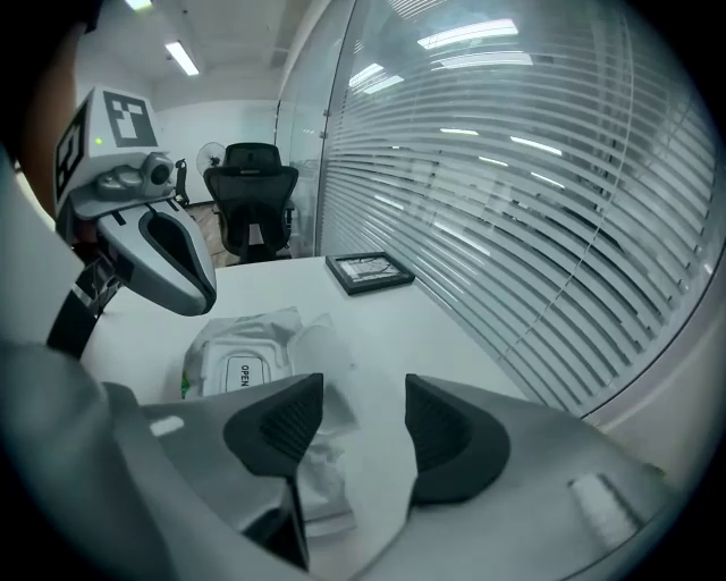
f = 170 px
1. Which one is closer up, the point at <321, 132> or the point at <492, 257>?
The point at <492, 257>.
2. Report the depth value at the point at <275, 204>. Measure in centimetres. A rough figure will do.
Approx. 106 cm.
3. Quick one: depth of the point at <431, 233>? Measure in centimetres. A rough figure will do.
Approx. 34 cm.
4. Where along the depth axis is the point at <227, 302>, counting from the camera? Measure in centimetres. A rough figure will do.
Approx. 23 cm.
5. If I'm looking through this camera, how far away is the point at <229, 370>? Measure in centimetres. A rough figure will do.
Approx. 11 cm.
